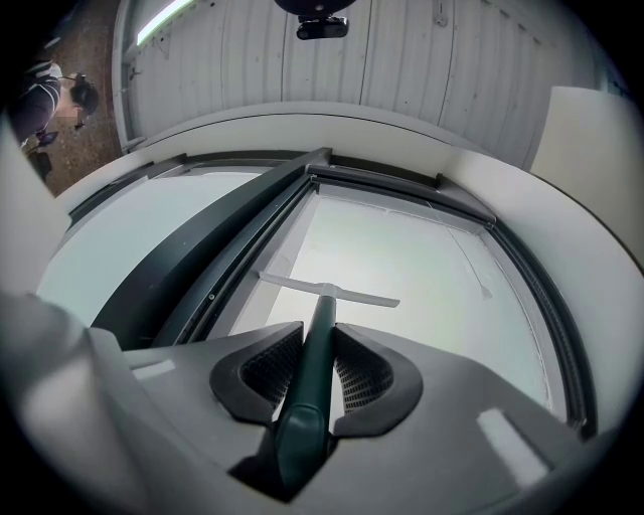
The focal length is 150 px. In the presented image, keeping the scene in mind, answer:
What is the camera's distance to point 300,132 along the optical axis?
981mm

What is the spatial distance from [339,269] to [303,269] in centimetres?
7.2

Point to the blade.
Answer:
[329, 292]

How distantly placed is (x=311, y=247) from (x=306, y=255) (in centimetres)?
2.8

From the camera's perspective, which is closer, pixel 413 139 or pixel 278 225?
pixel 278 225

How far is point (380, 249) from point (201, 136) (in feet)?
6.261

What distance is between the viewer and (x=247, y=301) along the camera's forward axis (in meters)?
0.228

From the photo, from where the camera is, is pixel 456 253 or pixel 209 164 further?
pixel 209 164

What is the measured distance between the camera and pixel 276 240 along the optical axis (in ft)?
0.975

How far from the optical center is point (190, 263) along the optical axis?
0.494 ft

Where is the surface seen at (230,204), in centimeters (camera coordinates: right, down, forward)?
(-16.6, -8.5, 23.8)

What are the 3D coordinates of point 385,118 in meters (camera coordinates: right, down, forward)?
(0.447, -0.989, 0.857)

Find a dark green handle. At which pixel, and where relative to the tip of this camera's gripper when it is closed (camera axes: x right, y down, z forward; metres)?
(310, 375), offset (-0.001, 0.015, -0.035)

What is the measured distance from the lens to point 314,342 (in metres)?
0.098

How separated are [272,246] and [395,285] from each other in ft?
0.840

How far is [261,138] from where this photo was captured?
103.7cm

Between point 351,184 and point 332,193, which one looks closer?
point 351,184

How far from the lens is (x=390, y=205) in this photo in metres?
0.519

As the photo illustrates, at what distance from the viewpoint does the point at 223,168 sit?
44.80 inches
